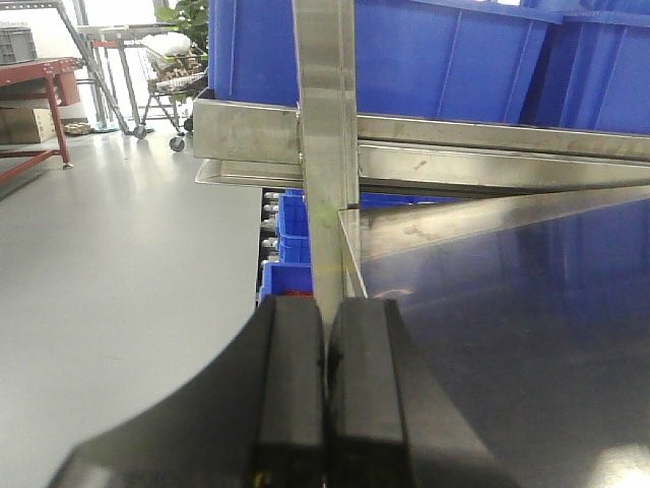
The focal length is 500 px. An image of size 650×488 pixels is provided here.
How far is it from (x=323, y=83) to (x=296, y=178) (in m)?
0.123

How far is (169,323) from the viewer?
1648 mm

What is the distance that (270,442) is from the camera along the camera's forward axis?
71mm

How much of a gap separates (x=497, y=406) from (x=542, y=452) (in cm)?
3.5

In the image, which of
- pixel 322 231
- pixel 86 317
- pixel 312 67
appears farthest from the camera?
pixel 86 317

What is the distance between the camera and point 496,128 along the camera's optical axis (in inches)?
24.25

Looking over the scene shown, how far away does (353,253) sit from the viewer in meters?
0.468

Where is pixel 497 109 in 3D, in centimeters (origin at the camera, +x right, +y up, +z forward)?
(25.5, 15.9, 70.2)

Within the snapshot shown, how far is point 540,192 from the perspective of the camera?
0.625 m

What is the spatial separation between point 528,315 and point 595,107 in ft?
1.375

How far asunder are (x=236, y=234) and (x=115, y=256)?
0.527 m

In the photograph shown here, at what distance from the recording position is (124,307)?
69.04 inches

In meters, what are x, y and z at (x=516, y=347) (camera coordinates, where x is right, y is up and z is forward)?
(0.132, -0.081, 0.330)

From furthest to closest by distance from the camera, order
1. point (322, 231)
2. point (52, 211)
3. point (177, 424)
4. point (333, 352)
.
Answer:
1. point (52, 211)
2. point (322, 231)
3. point (333, 352)
4. point (177, 424)

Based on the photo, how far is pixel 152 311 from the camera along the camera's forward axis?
1.727 m

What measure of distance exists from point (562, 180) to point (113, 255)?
194.4 centimetres

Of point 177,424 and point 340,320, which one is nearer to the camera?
point 177,424

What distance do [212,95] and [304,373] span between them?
0.609 m

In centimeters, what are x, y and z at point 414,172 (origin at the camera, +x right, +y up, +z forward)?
(11.9, 6.0, 59.2)

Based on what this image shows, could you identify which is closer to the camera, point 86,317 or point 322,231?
point 322,231

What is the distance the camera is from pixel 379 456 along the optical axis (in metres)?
0.071

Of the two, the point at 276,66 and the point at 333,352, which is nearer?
the point at 333,352

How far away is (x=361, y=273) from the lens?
17.08 inches
